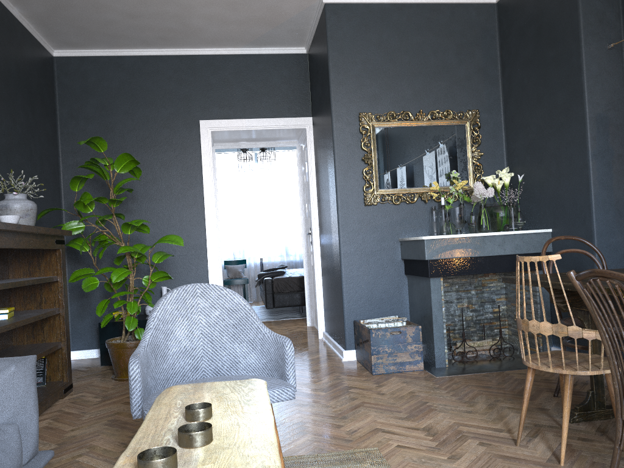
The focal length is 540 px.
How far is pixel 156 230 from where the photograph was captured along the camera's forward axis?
5359mm

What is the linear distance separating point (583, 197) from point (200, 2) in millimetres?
3300

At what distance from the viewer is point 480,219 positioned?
14.0ft

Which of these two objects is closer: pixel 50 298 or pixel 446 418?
pixel 446 418

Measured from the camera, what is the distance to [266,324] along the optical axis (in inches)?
270

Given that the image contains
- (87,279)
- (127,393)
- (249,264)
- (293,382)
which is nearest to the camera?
(293,382)

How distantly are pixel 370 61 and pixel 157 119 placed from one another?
87.7 inches

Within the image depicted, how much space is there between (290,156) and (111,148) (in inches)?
200

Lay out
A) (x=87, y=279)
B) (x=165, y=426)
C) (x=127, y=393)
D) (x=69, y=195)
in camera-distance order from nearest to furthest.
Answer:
1. (x=165, y=426)
2. (x=127, y=393)
3. (x=87, y=279)
4. (x=69, y=195)

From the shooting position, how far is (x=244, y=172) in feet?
32.7

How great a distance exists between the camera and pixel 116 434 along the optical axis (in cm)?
290

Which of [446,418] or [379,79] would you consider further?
[379,79]

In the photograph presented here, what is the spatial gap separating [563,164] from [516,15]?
4.53 ft

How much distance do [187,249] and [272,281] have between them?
80.5 inches

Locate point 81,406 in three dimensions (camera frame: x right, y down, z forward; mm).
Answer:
(-1500, 1063, 3513)

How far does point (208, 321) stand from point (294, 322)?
4.62 meters

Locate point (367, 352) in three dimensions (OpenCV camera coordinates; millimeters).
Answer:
(408, 813, 3996)

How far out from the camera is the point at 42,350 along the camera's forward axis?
357 centimetres

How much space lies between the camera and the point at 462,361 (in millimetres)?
4107

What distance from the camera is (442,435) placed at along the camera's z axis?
2.60 metres

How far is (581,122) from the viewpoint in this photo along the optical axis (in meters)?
3.61

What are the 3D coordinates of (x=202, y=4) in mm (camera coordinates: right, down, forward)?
(-909, -1968, 4467)

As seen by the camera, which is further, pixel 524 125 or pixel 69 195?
pixel 69 195
